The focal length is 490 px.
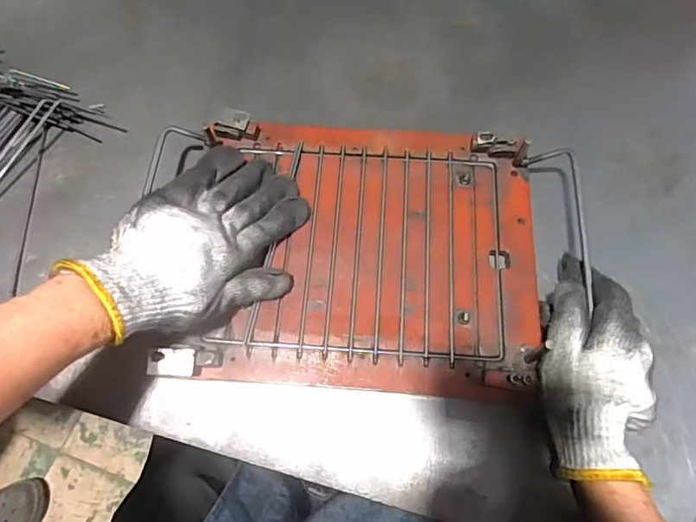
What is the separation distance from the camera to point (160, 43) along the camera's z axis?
53.5 centimetres

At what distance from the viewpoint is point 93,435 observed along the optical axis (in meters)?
1.04

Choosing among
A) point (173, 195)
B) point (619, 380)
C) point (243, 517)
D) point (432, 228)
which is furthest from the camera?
point (243, 517)

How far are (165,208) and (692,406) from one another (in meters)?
0.43

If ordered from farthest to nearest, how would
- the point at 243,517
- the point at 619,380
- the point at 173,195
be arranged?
1. the point at 243,517
2. the point at 173,195
3. the point at 619,380

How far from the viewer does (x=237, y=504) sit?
1.620 feet

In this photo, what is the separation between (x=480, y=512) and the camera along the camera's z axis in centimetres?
35.9

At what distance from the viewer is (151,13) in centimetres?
55.2

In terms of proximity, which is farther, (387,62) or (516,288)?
(387,62)

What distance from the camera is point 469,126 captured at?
499 mm

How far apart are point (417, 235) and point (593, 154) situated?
0.20 meters

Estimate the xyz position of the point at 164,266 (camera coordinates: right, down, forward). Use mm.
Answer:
(-128, 4, 342)

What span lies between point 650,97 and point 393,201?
30.7cm

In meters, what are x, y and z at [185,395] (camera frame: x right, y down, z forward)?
(-0.130, 0.107, 0.391)

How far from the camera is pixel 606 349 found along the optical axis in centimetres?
33.0

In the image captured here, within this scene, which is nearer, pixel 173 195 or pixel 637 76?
pixel 173 195

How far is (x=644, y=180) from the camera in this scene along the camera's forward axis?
45.8cm

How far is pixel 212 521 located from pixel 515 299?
0.34 m

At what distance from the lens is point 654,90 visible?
0.51 meters

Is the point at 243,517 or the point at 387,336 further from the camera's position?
the point at 243,517

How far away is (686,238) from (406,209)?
0.25 m

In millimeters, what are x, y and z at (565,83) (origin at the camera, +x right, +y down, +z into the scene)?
(230, -188, 516)

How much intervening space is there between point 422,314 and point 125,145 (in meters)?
0.33
